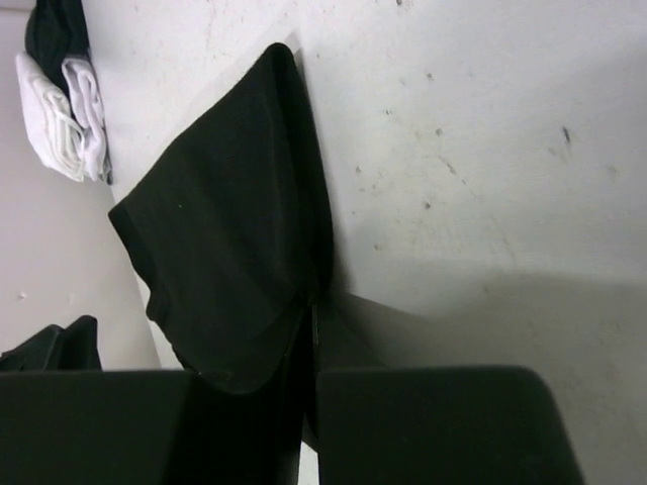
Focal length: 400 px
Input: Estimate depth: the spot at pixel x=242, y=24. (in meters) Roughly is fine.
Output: about 0.15 meters
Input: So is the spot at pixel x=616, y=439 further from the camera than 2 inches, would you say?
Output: yes
